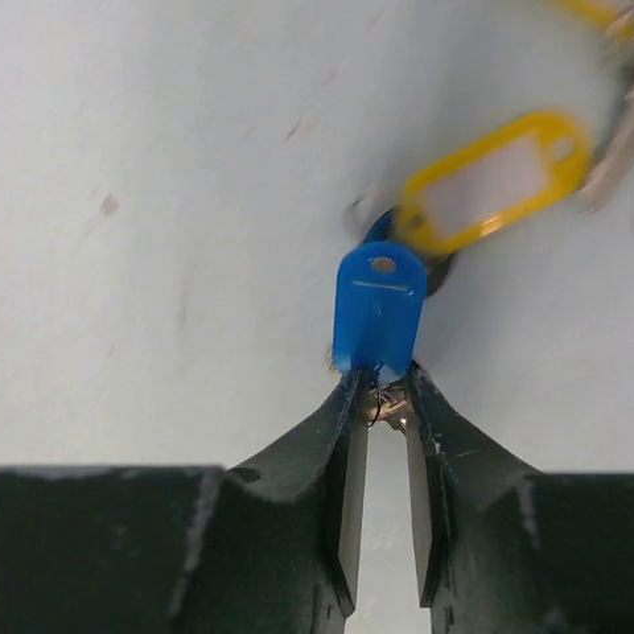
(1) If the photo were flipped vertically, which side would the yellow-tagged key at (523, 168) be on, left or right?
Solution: right
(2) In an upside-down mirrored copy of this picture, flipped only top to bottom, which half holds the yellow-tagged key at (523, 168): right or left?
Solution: right
